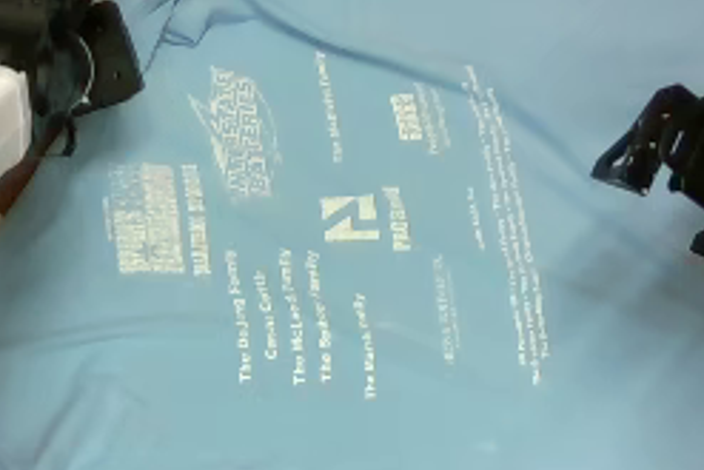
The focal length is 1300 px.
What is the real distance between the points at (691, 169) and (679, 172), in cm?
0.7
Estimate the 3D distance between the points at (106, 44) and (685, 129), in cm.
38.4
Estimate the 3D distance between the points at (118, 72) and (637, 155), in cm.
35.0
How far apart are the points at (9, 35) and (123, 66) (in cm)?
17.5
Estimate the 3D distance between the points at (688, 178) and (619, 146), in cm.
7.6
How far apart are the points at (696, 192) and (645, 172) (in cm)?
3.4
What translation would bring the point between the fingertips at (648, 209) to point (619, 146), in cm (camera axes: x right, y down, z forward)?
-3.1, -3.6, -4.3
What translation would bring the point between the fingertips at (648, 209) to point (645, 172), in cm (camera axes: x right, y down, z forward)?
-2.8, -1.5, -8.9
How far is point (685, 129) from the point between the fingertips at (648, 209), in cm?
9.5
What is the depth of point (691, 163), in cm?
76.7
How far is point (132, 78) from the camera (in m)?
0.893
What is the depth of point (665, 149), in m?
0.786
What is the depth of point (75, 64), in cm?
84.1
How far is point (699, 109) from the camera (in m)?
0.785
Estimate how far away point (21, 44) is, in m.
0.716
